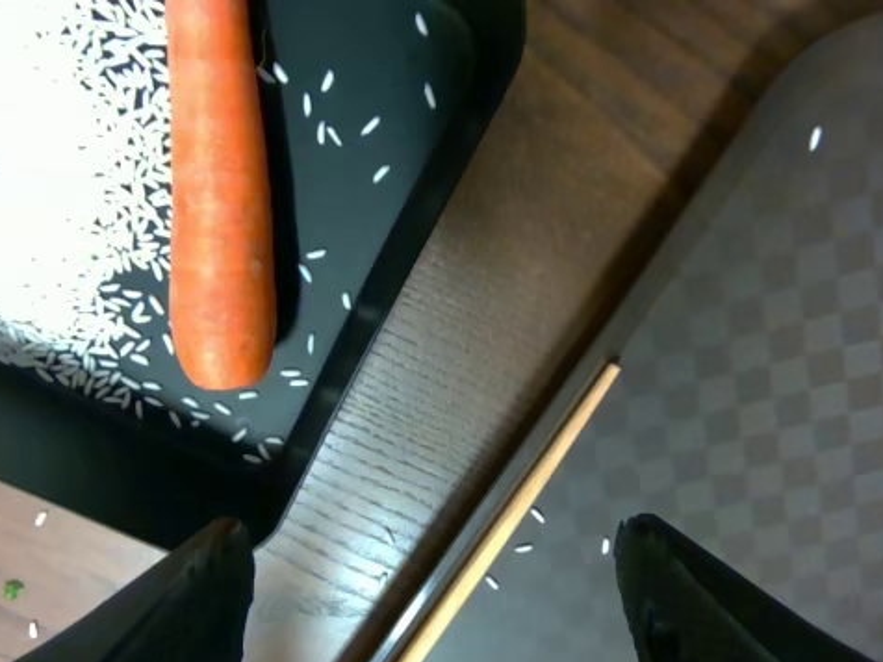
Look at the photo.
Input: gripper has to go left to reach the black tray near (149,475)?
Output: yes
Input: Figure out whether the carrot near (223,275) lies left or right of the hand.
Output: left
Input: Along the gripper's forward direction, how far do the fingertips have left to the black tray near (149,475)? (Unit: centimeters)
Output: ~8.4 centimeters
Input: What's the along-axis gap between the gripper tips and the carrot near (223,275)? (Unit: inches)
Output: ~3.4 inches
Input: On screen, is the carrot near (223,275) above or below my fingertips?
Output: above
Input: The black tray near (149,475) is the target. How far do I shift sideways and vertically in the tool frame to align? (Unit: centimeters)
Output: 9.3 centimeters left, then 5.4 centimeters down
